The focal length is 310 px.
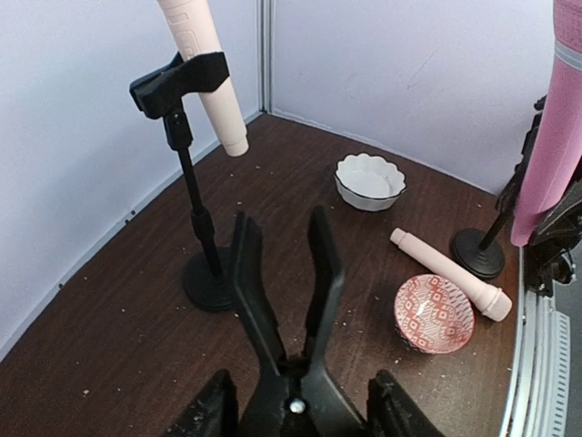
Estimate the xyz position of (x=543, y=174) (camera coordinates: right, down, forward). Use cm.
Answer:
(15.5, -3.4, 15.0)

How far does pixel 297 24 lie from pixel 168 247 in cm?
60.1

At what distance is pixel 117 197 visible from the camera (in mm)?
514

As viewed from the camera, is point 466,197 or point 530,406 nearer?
point 530,406

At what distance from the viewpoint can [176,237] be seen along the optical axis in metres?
0.50

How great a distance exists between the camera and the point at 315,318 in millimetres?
79

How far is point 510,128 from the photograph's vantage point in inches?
21.98

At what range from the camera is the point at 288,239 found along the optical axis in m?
0.51

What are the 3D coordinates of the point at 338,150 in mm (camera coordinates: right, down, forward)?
(92, -178, 691)

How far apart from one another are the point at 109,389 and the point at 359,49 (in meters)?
0.81

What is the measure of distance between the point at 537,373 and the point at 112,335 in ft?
2.14

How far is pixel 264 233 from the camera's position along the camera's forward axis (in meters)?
0.52

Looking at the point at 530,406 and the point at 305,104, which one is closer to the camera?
the point at 530,406

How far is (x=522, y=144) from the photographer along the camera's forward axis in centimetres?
56.3

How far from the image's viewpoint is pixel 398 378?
35.8cm

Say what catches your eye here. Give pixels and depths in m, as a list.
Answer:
- cream microphone (224, 113): 0.265 m
- clip (167, 88): 0.207 m

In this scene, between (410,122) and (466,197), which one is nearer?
(466,197)

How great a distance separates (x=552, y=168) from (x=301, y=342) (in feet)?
1.14
